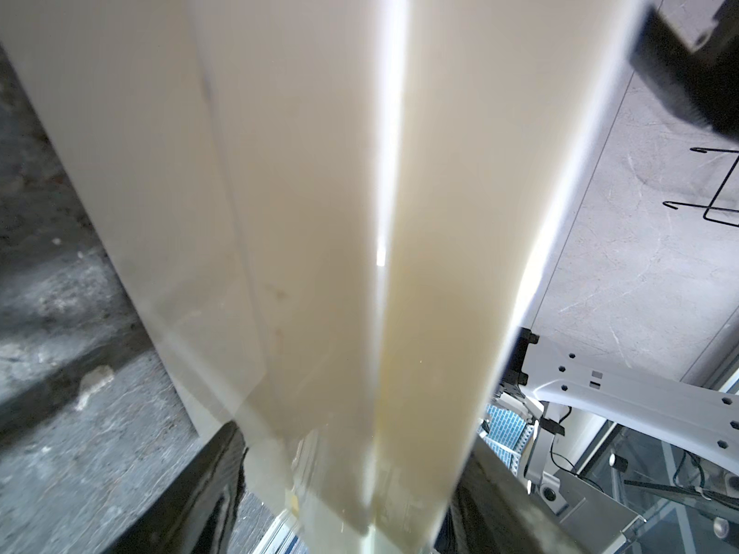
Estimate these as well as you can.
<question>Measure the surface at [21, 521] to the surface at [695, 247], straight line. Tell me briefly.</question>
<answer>They're about 0.799 metres apart.</answer>
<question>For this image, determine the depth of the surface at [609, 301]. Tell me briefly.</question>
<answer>Roughly 0.652 metres.</answer>
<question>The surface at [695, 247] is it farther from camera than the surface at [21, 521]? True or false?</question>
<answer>True</answer>
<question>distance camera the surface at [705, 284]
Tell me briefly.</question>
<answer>It's roughly 0.576 metres from the lens.</answer>
